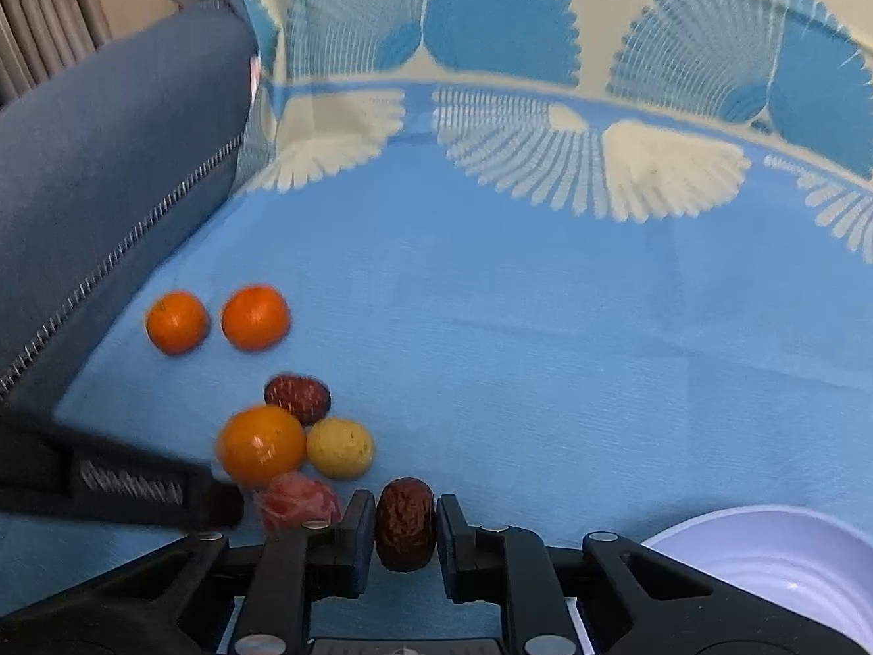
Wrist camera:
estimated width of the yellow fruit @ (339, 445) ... 0.028 m
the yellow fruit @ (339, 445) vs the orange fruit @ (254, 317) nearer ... the yellow fruit
